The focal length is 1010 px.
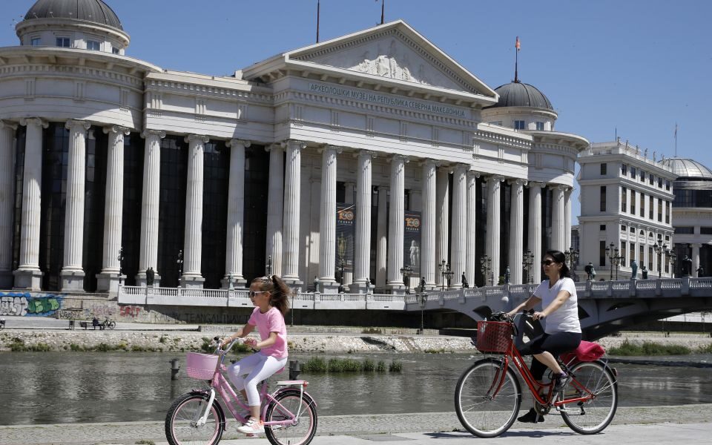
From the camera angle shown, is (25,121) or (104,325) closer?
(104,325)

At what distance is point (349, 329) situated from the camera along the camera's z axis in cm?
7462

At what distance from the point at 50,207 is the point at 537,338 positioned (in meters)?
69.0

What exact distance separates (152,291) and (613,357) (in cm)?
3449

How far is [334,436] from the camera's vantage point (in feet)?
52.3

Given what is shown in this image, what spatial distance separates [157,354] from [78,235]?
26.1m

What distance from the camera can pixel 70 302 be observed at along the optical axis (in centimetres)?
7394

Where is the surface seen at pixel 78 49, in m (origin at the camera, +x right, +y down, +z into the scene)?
(-21.16, -13.20, 76.69)

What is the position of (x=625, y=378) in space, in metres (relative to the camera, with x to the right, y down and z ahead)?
(13.33, 7.72, 49.75)

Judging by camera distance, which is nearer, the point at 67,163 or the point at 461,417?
the point at 461,417

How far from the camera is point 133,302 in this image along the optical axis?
247 ft

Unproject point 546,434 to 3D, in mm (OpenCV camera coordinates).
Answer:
(3116, 3467, 16422)

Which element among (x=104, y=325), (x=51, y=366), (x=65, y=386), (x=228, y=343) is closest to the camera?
(x=228, y=343)

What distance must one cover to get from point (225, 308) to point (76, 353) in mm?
26012

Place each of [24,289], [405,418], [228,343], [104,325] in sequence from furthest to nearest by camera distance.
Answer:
[24,289] → [104,325] → [405,418] → [228,343]

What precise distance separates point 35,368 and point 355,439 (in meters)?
32.0

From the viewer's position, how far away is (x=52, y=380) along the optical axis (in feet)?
128

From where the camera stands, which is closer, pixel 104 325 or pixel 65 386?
pixel 65 386

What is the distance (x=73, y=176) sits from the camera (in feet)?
257

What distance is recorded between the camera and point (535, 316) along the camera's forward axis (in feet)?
52.6

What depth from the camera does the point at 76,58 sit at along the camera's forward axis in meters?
76.8

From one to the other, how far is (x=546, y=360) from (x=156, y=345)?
43.8 metres

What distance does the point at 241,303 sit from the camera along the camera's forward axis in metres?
79.1
